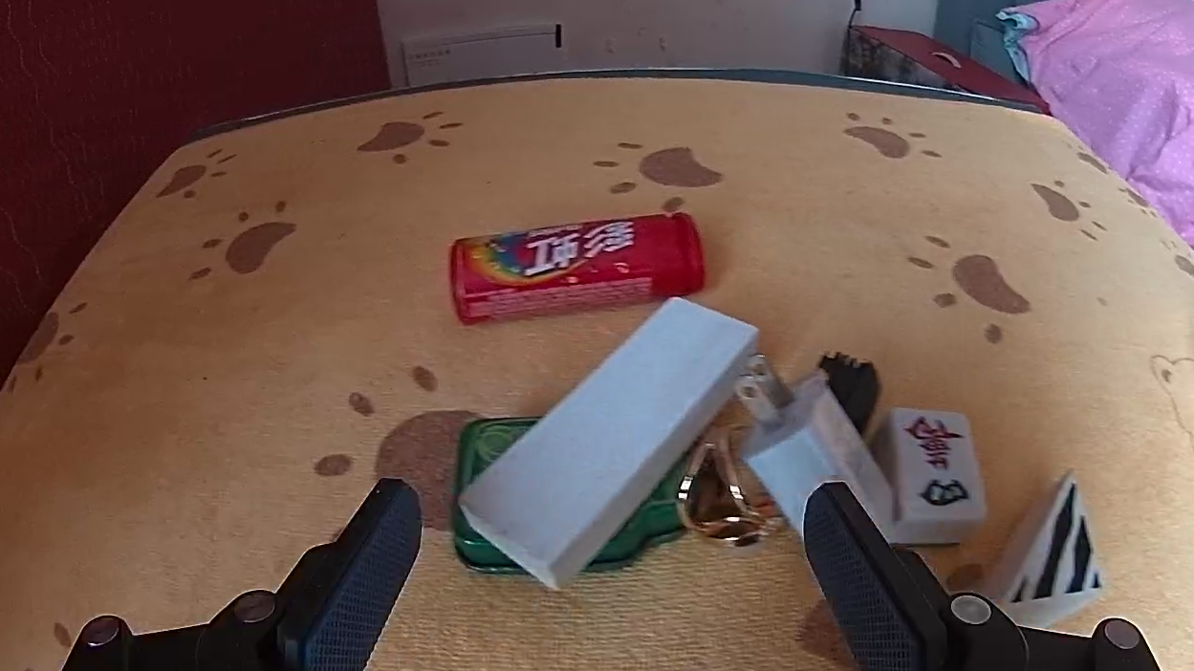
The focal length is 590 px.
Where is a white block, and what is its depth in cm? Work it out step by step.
Position in the image: (609, 441)
Endpoints: (576, 387), (661, 479)
Size in pixels = sqrt((661 - 576)^2 + (479 - 387)^2) = 125 px
Real size ≈ 3.2 cm
Depth = focal length * real size / size in pixels = 590 * 3.2 / 125 = 15.1 cm
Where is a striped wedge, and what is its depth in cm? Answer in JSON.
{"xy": [1053, 555], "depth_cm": 11.5}
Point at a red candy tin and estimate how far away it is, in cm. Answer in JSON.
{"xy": [575, 266], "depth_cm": 20.3}
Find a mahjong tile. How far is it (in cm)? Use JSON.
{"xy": [934, 474], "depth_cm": 14.7}
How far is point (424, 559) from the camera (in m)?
0.152
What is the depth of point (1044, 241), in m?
0.264
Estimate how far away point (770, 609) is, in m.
0.142
